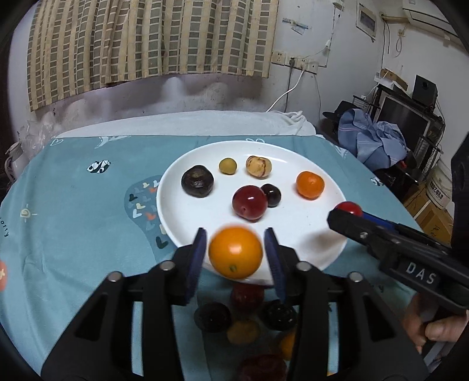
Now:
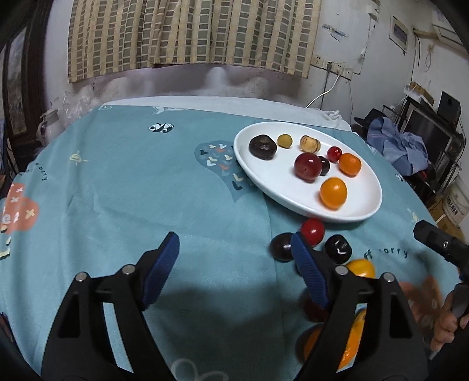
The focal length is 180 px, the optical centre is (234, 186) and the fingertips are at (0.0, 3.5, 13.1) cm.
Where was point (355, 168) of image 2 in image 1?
[316, 190]
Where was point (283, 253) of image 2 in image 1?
[210, 325]
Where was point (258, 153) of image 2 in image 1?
[191, 191]
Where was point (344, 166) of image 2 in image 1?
[302, 189]
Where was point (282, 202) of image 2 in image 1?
[205, 267]
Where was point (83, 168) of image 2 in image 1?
[33, 224]
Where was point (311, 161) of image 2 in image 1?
[251, 198]
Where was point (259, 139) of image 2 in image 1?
[191, 174]
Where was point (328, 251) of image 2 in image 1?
[266, 320]
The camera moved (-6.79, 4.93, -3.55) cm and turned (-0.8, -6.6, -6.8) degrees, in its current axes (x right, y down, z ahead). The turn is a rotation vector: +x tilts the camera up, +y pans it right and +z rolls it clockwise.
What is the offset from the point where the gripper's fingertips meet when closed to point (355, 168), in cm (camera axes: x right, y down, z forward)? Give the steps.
Match in image 1: (316, 190)
Lens distortion: too large to triangulate
Depth by eye ≈ 26.5 cm
Right of the camera ≈ 21.3 cm
Down from the camera ≈ -3.1 cm
Offset = (right, down, depth) - fingertips = (21.3, -3.1, 26.5) - (0.0, 3.5, 13.1) = (21.3, -6.6, 13.4) cm
Between the fingers? no
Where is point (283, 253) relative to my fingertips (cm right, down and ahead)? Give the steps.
Match in image 1: (210, 325)
Lens distortion: too large to triangulate
Depth by eye ≈ 15.2 cm
Right of the camera ≈ 4.4 cm
Down from the camera ≈ 6.1 cm
Offset = (right, down, depth) - fingertips = (4.4, 6.1, 15.2) - (0.0, 3.5, 13.1) = (4.4, 2.6, 2.1) cm
Between the fingers? no
